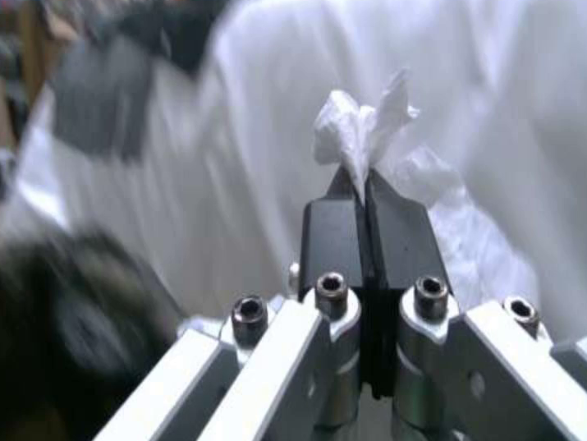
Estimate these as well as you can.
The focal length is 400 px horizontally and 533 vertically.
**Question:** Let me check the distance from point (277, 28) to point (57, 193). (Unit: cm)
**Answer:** 45.2

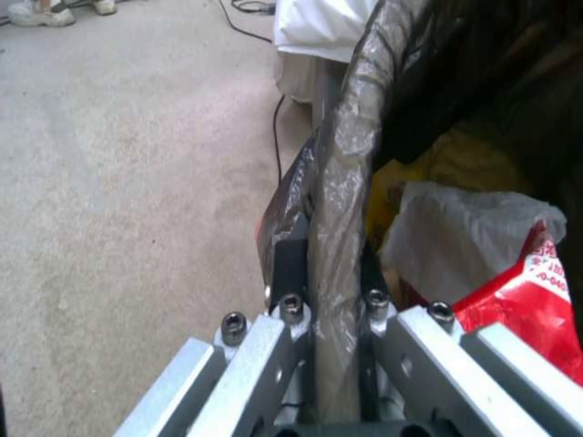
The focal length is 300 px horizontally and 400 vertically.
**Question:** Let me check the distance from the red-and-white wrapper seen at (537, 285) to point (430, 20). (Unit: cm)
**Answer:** 11.6

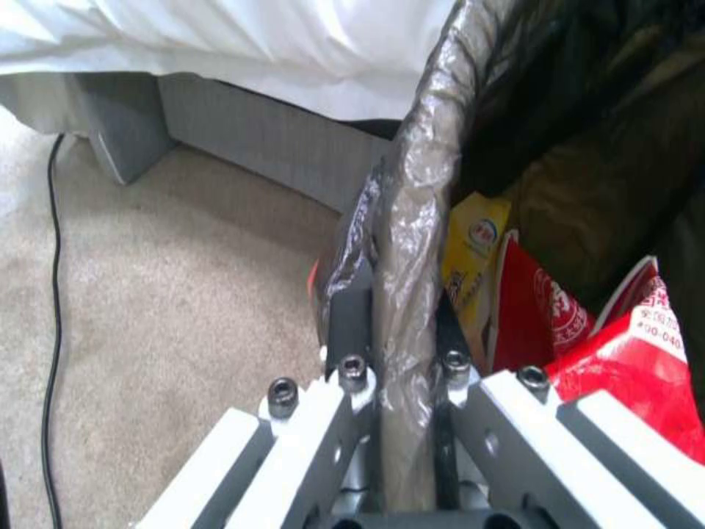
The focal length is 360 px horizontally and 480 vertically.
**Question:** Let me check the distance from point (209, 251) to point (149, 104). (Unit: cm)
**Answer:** 26.8

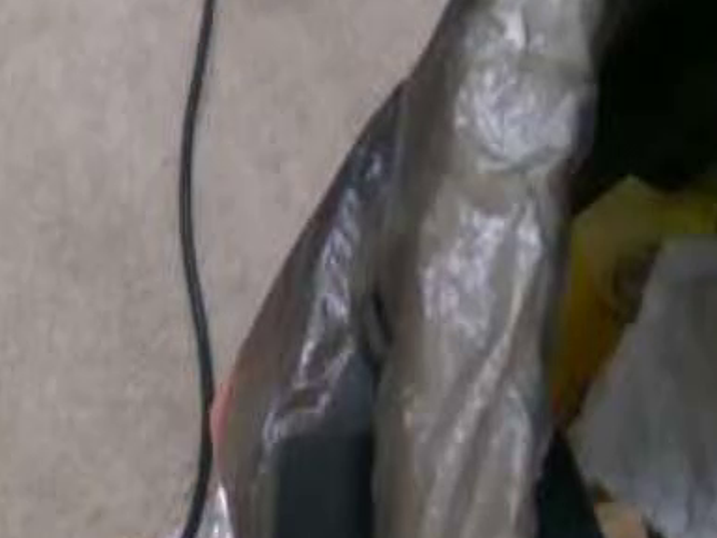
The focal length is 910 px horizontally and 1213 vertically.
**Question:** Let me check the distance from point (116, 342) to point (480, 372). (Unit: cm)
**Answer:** 37.7

